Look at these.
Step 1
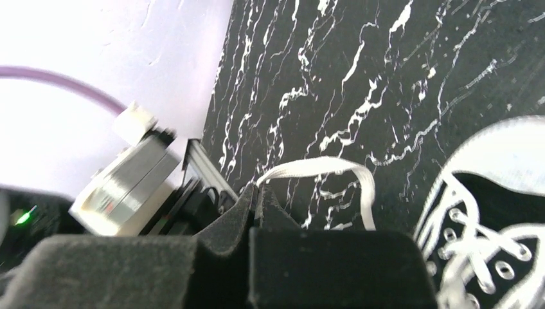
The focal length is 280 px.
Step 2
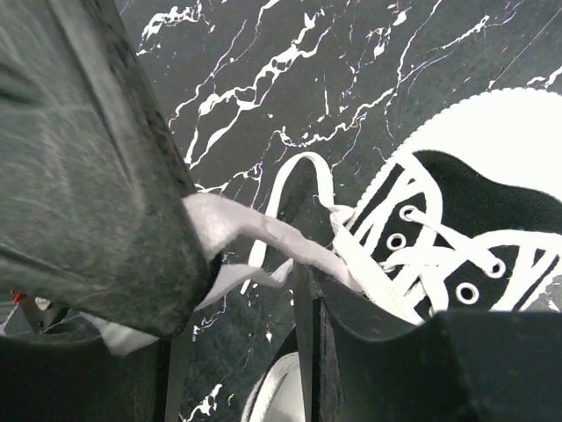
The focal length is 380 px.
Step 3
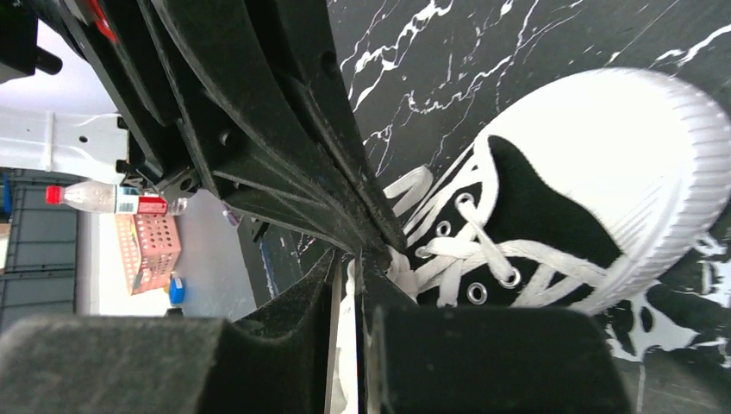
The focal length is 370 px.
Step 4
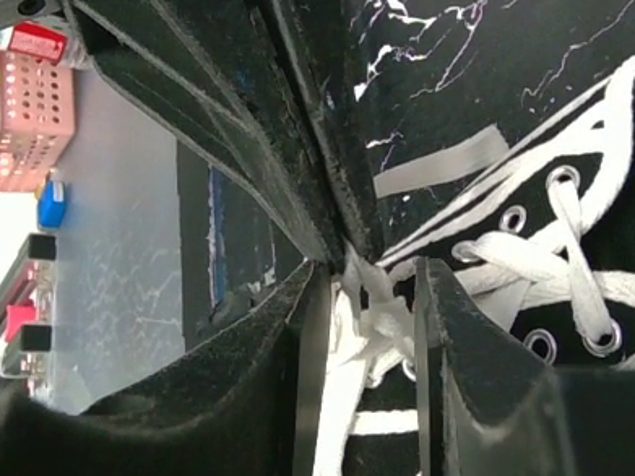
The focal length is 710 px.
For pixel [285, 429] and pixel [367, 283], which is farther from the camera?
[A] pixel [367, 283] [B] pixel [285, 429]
[A] pixel [367, 283]

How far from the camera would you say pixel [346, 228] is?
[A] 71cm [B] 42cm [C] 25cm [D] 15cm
[D] 15cm

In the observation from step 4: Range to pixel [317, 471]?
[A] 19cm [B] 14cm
[A] 19cm

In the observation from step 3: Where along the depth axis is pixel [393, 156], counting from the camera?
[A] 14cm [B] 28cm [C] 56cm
[B] 28cm

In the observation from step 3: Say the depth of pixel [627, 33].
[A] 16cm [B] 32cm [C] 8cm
[A] 16cm

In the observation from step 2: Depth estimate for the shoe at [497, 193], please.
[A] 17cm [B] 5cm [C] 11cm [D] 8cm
[A] 17cm

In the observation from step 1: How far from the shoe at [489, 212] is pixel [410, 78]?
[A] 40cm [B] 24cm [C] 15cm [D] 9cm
[C] 15cm

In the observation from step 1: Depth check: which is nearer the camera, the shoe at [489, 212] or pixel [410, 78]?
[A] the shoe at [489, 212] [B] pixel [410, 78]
[A] the shoe at [489, 212]

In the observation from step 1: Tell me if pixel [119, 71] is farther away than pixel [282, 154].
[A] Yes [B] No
[A] Yes

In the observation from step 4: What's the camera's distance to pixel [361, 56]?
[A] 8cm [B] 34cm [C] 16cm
[B] 34cm

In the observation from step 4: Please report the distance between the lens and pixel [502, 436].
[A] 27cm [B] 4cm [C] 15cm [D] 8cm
[B] 4cm

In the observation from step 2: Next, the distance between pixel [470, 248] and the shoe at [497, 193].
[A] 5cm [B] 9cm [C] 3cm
[C] 3cm

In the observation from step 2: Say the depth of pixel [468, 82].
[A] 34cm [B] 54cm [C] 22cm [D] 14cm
[C] 22cm

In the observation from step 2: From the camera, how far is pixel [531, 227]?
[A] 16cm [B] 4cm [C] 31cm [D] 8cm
[A] 16cm

